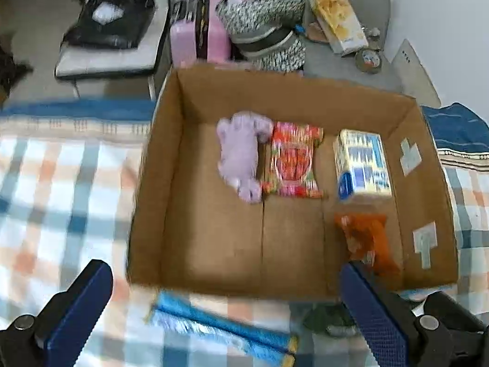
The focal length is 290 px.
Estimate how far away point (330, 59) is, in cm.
94.7
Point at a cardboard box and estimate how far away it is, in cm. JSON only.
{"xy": [152, 197], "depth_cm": 32.6}
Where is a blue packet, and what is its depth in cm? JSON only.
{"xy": [222, 330], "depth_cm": 31.5}
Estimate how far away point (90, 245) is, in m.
0.356
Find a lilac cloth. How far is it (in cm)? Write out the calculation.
Pixel: (241, 155)
Edges: (234, 189), (247, 111)
Size in pixels = √((247 − 234)² + (189 − 111)²) = 79 px
True size ≈ 11.1 cm
Depth = focal length × true size / size in pixels = 290 × 11.1 / 79 = 40.7 cm
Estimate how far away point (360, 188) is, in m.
0.349
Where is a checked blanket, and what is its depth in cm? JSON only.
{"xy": [36, 197], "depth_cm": 38.0}
